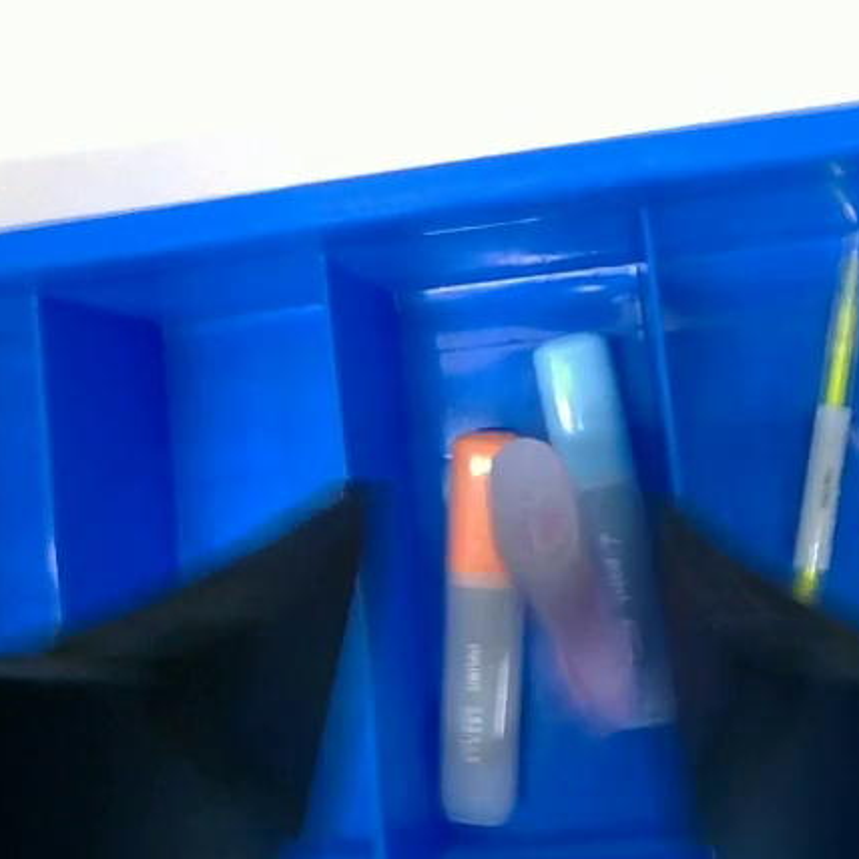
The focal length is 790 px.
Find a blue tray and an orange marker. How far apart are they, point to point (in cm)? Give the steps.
Blue tray: at (127, 386), depth ≈ 24.4 cm
Orange marker: at (484, 613), depth ≈ 23.5 cm
Difference in the image plane ≈ 13.1 cm
Depth difference = 24.4 - 23.5 = 0.9 cm
Distance = sqrt(difference in the image plane^2 + depth difference^2) = sqrt(13.1^2 + 0.9^2) = 13.1 cm
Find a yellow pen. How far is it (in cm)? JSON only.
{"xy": [819, 510], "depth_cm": 23.4}
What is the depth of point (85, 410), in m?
0.225
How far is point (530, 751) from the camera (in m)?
0.247
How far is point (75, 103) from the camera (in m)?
0.280
